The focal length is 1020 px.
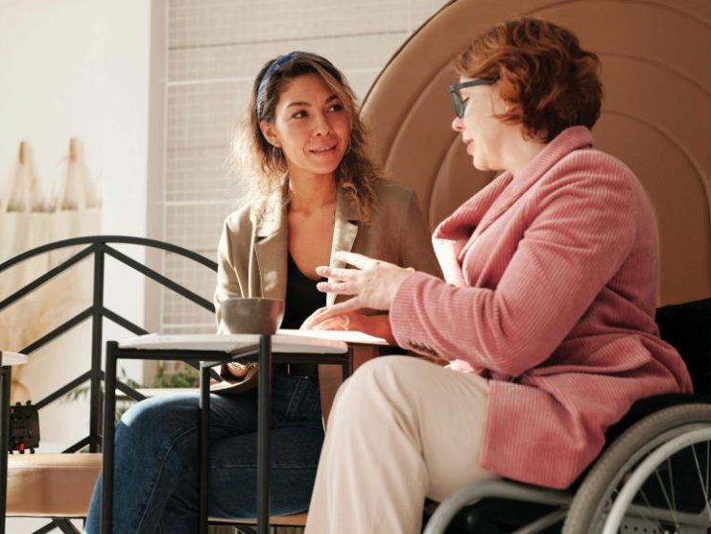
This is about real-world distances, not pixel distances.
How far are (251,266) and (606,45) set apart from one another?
126cm

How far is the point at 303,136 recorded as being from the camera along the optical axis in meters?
2.30

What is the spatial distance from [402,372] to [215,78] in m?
3.71

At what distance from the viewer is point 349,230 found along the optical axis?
7.26 ft

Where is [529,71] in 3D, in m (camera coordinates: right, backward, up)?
(0.28, -1.67, 0.32)

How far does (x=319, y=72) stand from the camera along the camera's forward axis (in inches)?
91.4

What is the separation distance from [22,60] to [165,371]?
1.95 m

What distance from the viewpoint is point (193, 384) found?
14.9 feet

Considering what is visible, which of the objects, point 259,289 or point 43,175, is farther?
point 43,175

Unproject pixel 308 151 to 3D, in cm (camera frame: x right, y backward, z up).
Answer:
(-11, -230, 26)

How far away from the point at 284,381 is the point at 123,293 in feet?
8.88

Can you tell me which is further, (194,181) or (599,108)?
(194,181)

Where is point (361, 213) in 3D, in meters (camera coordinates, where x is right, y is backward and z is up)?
(0.01, -2.24, 0.12)

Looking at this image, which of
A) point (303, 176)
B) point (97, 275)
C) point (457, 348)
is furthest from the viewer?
point (97, 275)

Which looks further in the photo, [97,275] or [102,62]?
[102,62]

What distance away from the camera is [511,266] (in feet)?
4.85

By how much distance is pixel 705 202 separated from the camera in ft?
9.01

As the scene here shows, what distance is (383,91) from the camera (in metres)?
2.91

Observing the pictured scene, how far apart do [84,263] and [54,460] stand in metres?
3.00

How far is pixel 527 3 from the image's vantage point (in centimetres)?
289

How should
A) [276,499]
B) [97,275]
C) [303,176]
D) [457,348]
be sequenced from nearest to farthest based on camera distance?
[457,348] → [276,499] → [303,176] → [97,275]

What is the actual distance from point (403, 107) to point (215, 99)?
2177mm

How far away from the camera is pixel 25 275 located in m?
5.10
